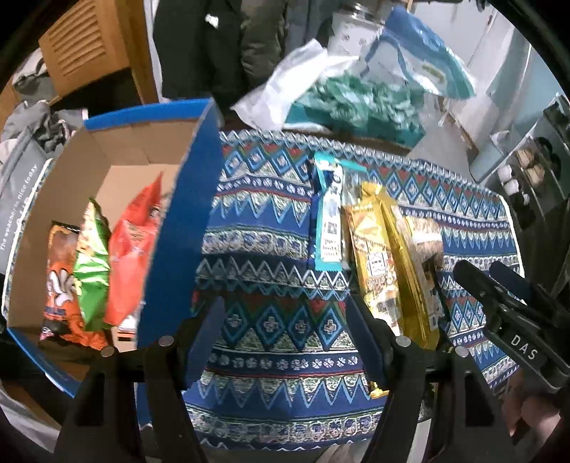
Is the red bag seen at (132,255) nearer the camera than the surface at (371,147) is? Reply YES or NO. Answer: YES
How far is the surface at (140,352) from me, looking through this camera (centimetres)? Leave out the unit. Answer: 6.6
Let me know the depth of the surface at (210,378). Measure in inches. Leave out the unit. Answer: 7.0
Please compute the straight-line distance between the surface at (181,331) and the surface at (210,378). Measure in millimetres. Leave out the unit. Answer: 147
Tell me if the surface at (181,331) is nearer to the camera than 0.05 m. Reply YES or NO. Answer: NO
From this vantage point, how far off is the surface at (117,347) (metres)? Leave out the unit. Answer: 0.179
